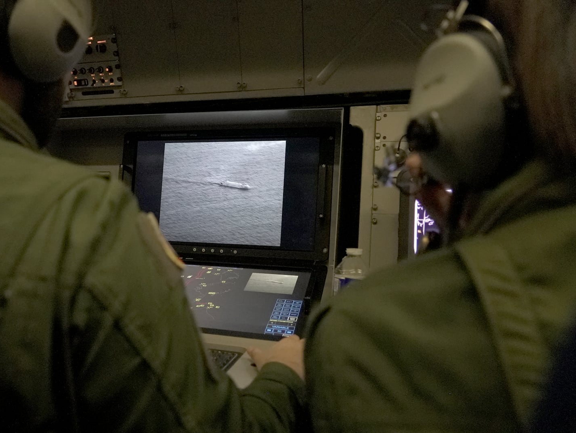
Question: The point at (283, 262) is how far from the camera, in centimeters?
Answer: 103.2 cm

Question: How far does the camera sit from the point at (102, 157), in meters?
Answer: 1.335 m

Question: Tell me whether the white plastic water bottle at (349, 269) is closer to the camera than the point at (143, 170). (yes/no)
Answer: yes

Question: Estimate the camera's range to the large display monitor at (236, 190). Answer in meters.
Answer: 1.105 m

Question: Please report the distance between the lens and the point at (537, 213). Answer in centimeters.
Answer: 41.7 cm

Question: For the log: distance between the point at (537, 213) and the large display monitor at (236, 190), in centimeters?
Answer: 74.1 cm

